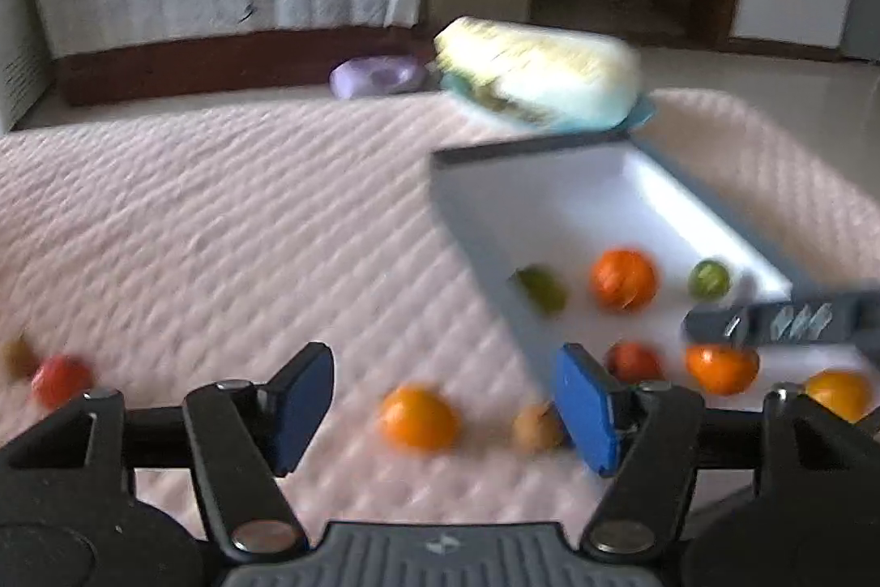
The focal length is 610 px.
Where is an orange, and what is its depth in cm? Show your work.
Pixel: (416, 417)
Opposite edges: (380, 408), (460, 429)
Apparent size = √((460 − 380)² + (429 − 408)²) = 83 px
Actual size ≈ 3.6 cm
Distance = focal length × actual size ÷ apparent size = 610 × 3.6 ÷ 83 = 26.5 cm
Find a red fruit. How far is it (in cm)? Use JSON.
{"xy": [61, 378], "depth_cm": 24.6}
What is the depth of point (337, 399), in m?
0.289
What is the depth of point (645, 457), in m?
0.077
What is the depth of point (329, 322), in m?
0.335
